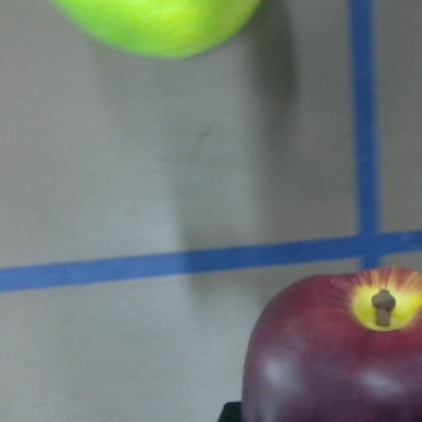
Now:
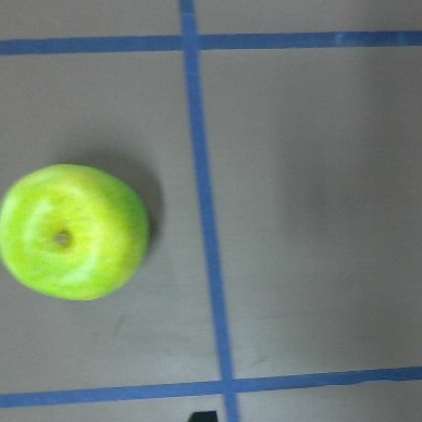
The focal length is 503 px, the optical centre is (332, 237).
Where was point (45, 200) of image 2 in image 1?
out of view
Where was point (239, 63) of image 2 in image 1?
out of view
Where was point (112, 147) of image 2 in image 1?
out of view
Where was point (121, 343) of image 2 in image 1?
[135, 172]
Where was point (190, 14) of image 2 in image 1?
out of view
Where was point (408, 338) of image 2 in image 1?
out of view
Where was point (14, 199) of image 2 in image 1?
out of view
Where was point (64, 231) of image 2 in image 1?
out of view
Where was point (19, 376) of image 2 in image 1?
out of view
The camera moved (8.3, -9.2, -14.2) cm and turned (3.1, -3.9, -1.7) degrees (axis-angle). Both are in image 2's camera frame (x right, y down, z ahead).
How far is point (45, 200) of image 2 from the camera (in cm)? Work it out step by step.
In image 1: out of view, so can't triangulate
Depth by eye ≈ 29.3 cm
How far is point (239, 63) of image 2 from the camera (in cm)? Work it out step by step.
In image 1: out of view, so can't triangulate
Depth by eye ≈ 33.8 cm
